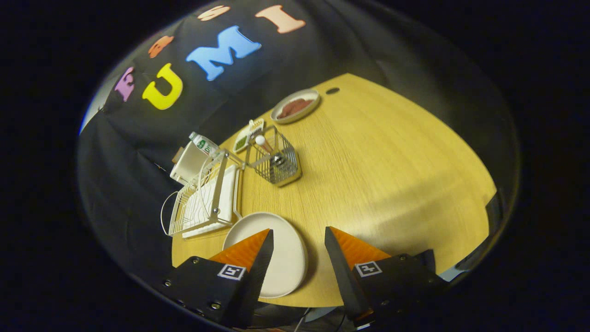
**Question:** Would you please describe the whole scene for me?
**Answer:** A gripper with black and orange fingers is reaching over a light wooden table that holds pale dishes, a wire rack, a small wire basket and a bottle. Behind the table is a dark cloth backdrop with colorful letters on it.

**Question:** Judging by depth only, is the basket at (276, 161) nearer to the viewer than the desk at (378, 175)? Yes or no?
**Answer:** No

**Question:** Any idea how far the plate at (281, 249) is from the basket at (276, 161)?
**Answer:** I get 210 mm.

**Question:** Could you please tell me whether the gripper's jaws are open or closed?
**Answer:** The gripper's jaws are open, with a clear gap between them.

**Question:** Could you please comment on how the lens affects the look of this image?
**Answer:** The image has strong fisheye distortion, with a rounded view surrounded by black edges.

